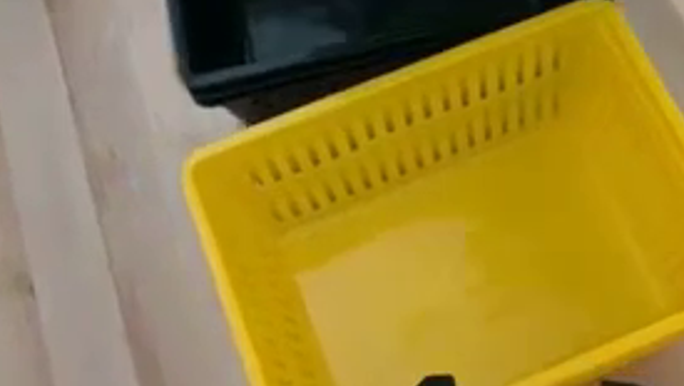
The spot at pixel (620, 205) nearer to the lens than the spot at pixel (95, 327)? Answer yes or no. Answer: yes
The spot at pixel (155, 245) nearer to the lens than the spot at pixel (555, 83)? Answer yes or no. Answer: no
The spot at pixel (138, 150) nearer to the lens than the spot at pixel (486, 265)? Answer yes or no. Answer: no
